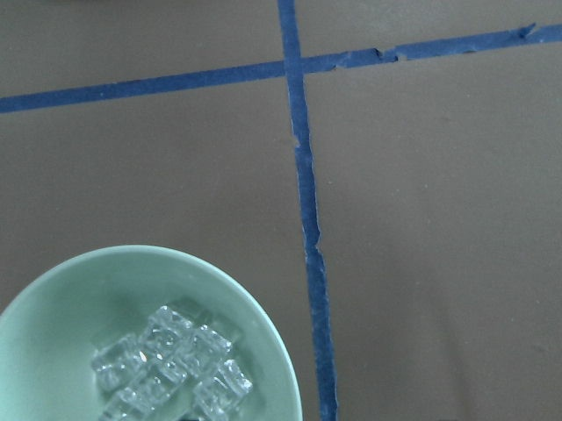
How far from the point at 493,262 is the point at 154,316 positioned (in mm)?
176

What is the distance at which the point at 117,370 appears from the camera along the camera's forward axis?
20.6cm

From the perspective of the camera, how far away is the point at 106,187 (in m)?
0.23

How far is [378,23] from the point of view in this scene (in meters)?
0.23

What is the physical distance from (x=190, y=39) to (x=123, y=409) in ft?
0.68

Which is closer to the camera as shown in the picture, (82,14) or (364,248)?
(364,248)

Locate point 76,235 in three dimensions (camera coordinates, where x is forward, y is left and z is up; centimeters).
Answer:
(22.9, 11.6, -1.5)

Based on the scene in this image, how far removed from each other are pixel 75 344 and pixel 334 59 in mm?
205

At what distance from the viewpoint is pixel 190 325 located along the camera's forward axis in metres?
0.21

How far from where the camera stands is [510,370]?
0.660 ft

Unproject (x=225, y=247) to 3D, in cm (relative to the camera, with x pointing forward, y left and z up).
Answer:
(22.1, 3.1, -2.1)

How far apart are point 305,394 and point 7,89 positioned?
9.81 inches

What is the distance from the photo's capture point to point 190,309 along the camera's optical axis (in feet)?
0.69

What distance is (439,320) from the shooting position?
0.21 m

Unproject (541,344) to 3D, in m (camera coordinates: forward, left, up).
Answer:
(0.202, -0.129, -0.068)

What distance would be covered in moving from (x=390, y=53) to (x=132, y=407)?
0.767 ft

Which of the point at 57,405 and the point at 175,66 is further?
the point at 175,66

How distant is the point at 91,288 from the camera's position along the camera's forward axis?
0.19 m

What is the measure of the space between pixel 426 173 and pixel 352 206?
0.143 feet

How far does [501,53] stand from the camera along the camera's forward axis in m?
0.23

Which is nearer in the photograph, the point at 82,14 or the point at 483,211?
the point at 483,211
